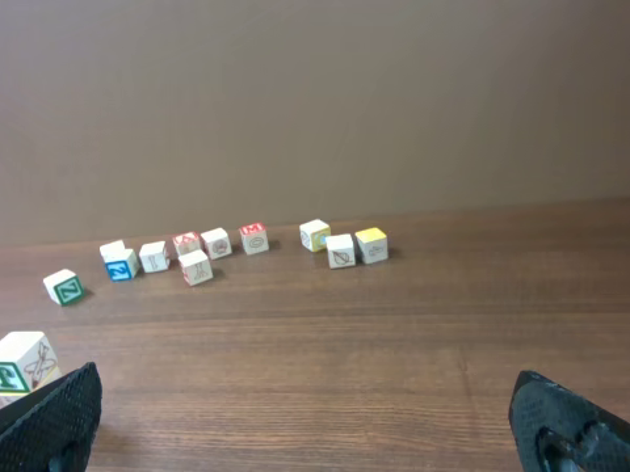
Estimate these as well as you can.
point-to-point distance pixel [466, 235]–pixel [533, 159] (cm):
15
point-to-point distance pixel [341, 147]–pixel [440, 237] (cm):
18
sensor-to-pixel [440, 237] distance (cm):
55
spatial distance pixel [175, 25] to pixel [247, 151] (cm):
18
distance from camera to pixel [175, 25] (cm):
53
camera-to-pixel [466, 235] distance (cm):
55
